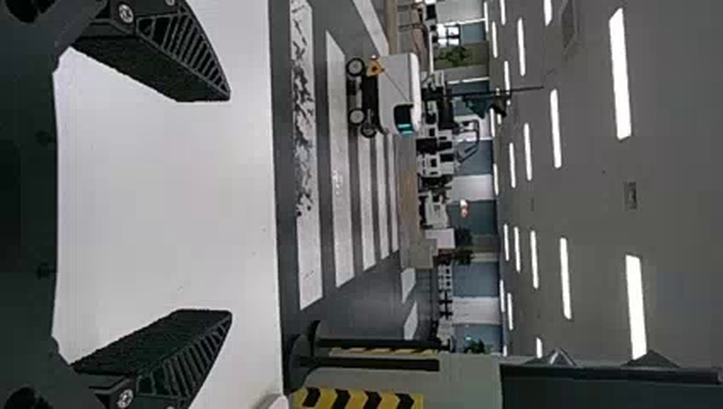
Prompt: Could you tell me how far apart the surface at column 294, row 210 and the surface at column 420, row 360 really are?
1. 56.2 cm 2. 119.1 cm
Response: 2

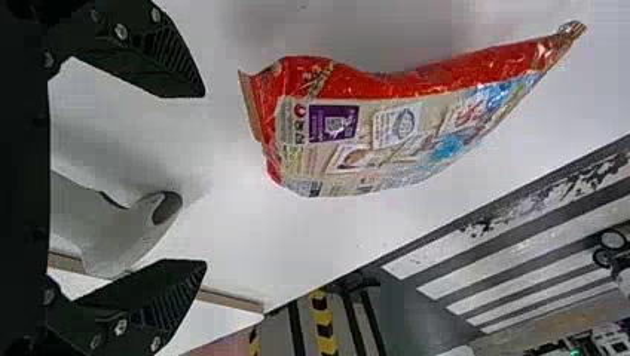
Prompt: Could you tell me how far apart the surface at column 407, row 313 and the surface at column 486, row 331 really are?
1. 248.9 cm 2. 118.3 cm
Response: 1

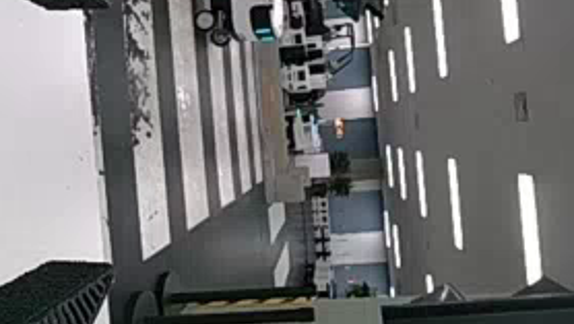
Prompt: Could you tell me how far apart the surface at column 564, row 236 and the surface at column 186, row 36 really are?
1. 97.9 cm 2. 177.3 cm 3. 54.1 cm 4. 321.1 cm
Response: 4

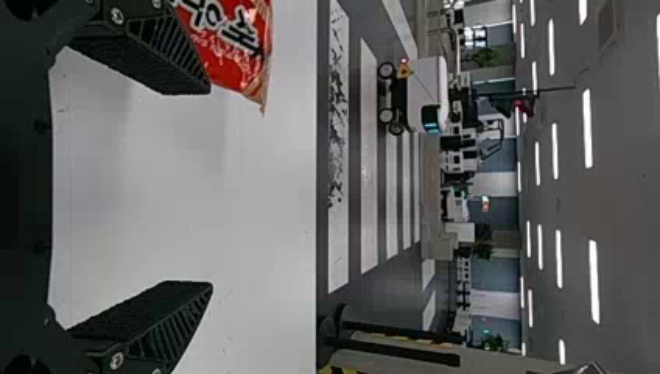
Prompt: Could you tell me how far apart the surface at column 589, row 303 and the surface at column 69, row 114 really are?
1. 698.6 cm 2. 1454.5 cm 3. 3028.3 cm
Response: 1

